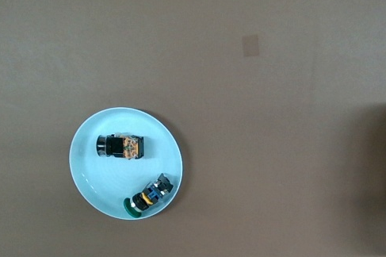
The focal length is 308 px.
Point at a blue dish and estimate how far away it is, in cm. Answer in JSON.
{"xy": [93, 187], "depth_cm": 51.8}
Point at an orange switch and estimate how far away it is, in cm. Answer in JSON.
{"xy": [121, 146], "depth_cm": 47.2}
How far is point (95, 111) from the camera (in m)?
0.492
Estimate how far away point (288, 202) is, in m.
0.512
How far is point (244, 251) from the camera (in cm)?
53.8
